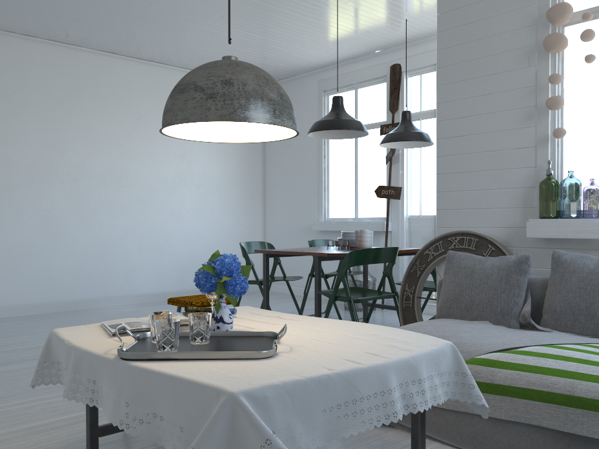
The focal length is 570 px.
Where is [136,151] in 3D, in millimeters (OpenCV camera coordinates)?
(-2443, -1097, 8625)

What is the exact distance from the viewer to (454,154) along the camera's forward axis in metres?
4.69

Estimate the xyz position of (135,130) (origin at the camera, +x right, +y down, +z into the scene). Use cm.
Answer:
(-245, -140, 862)

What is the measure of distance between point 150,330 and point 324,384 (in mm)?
816

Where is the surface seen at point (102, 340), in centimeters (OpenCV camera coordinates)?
(-82, 48, 239)

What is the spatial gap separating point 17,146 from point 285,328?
660 centimetres

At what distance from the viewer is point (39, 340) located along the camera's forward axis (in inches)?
231

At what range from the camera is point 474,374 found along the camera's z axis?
2.94 metres

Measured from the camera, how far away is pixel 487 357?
2.99m

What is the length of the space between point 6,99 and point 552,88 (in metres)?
6.52

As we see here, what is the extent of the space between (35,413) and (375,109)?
6269 mm

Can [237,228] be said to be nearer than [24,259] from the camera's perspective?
No

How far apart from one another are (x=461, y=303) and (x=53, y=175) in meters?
6.06

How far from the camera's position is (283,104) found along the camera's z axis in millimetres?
2358

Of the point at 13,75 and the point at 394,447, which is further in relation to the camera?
the point at 13,75

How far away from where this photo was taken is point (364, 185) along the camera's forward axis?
338 inches

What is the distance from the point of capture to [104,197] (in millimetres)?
8285

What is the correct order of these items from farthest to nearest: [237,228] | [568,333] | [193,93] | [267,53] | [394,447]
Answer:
[237,228] > [267,53] > [568,333] > [394,447] > [193,93]

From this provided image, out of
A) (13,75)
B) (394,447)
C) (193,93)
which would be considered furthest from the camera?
(13,75)

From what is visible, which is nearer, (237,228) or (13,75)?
(13,75)

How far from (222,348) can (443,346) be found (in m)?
0.88

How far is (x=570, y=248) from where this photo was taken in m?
3.99

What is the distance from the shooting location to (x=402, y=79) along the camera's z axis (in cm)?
799
